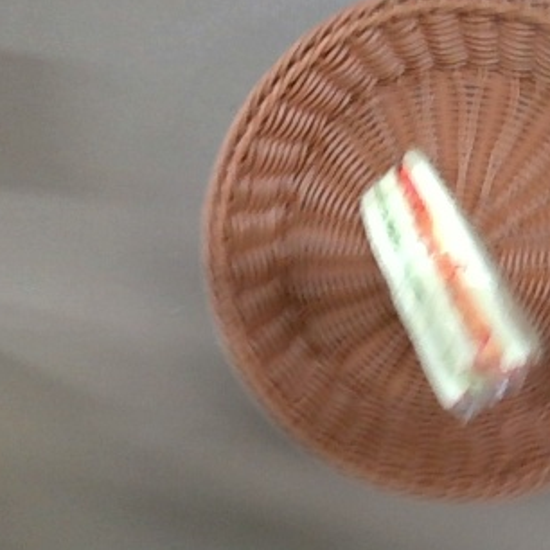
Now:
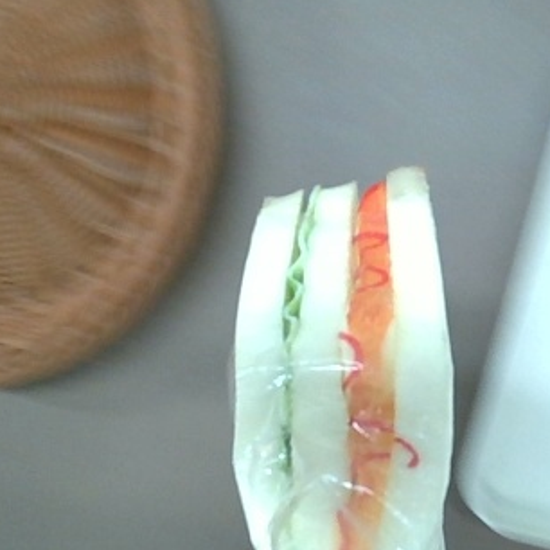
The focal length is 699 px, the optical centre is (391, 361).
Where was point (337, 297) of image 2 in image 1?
out of view
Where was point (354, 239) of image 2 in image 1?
out of view
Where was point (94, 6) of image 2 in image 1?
out of view
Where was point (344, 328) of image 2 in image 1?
out of view
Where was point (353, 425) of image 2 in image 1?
out of view
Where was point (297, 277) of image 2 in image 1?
out of view
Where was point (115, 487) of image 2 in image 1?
out of view
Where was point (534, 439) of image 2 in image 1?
out of view
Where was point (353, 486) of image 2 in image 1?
out of view
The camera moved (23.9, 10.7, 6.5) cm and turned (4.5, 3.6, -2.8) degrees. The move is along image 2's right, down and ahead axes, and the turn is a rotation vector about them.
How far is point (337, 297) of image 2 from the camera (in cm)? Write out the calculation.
In image 1: out of view, so can't triangulate
Depth ≈ 16.0 cm
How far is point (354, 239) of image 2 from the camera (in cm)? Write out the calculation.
In image 1: out of view, so can't triangulate
Depth ≈ 17.4 cm
